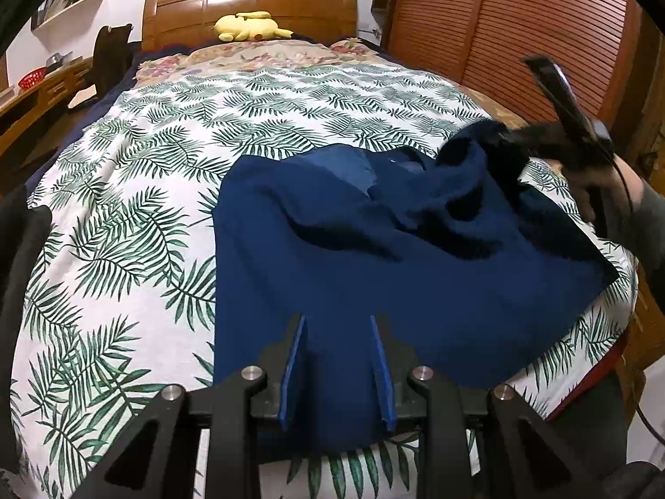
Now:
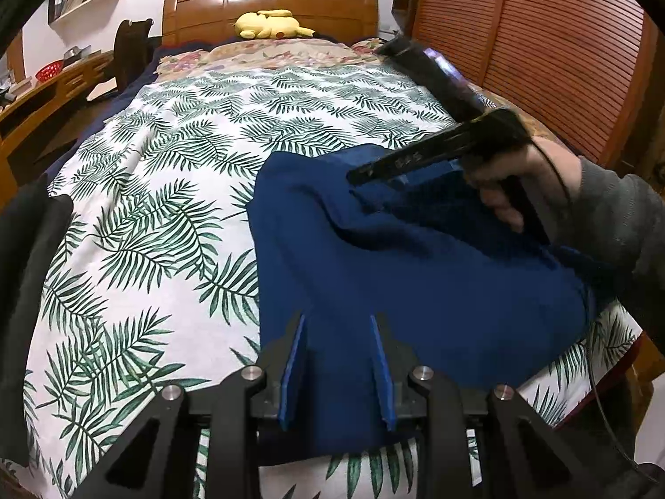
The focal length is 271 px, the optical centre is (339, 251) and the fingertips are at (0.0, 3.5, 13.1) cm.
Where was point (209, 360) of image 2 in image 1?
[172, 365]
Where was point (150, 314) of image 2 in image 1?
[120, 321]
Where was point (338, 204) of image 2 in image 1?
[300, 205]
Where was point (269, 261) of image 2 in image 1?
[231, 266]
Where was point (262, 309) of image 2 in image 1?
[218, 314]
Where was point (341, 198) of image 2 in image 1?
[304, 199]
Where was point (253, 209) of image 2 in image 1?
[217, 214]
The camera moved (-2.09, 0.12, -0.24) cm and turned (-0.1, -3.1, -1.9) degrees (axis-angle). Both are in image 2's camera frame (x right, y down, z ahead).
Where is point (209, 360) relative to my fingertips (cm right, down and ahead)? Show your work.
Same point in image 1: (172, 365)
Lens distortion: too large to triangulate
Depth ≈ 15.8 cm
Right of the camera ≈ -8.9 cm
Down from the camera ≈ 7.4 cm
From the fingertips = (right, down, depth) − fingertips = (-8.9, 7.4, 15.8) − (0.0, 3.5, 13.1) = (-8.9, 3.9, 2.7) cm
Between the fingers? no
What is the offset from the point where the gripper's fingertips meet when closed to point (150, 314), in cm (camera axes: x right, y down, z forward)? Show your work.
Same point in image 1: (120, 321)
Lens distortion: too large to triangulate
Depth ≈ 17.3 cm
Right of the camera ≈ -15.1 cm
Down from the camera ≈ 5.0 cm
From the fingertips = (right, down, depth) − fingertips = (-15.1, 5.0, 17.3) − (0.0, 3.5, 13.1) = (-15.1, 1.5, 4.2) cm
Between the fingers? no
